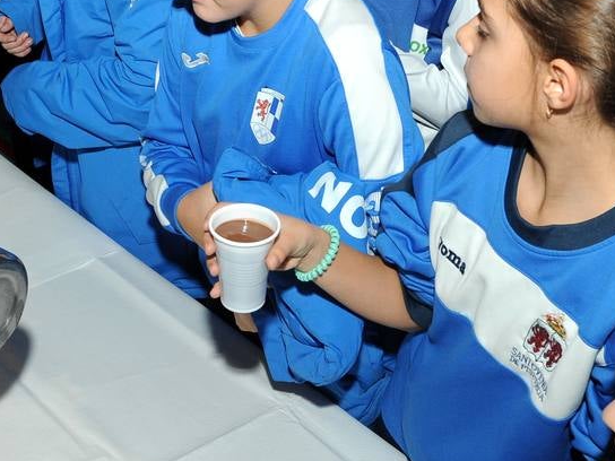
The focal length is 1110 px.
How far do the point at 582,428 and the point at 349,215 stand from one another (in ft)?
1.82

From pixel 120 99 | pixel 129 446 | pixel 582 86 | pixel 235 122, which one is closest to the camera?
pixel 582 86

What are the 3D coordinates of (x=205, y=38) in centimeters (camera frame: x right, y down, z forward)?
(-20, -38, 220)

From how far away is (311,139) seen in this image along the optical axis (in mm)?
2081

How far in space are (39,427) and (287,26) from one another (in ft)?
2.76

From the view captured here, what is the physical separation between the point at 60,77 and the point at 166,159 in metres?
0.52

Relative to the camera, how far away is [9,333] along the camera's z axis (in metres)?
1.64

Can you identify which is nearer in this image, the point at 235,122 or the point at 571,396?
the point at 571,396

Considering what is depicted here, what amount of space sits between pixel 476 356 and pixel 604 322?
0.80ft

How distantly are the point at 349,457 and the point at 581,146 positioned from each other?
2.04 feet

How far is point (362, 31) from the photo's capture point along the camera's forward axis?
2027mm

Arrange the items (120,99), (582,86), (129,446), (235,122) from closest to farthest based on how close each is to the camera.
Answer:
1. (582,86)
2. (129,446)
3. (235,122)
4. (120,99)

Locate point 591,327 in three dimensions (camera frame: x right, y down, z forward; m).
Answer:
(0.39, 0.13, 1.55)

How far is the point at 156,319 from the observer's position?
82.2 inches

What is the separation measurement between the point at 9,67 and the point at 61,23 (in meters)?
1.24

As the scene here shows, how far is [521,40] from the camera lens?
1579 millimetres

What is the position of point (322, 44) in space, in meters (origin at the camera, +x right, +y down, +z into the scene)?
(0.03, -0.34, 2.01)

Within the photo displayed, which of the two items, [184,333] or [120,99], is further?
[120,99]

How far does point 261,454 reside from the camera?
71.0 inches

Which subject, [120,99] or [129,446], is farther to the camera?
[120,99]

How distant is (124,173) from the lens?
8.99 ft

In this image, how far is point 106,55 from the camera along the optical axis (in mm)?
2691

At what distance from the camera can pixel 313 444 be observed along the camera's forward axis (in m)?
1.83
